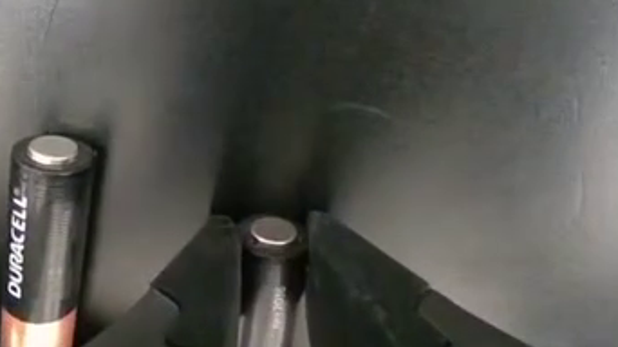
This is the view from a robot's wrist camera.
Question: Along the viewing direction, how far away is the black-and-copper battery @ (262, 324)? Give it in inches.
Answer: 4.0 in.

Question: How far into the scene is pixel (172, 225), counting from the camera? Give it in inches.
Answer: 4.2 in.

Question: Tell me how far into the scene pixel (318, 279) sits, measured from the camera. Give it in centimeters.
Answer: 8.7 cm.

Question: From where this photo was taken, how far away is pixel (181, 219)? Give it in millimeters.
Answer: 107 mm.

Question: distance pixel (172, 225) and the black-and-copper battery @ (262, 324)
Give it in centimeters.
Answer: 2.4 cm.

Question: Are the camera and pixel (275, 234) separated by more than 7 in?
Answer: Nope.

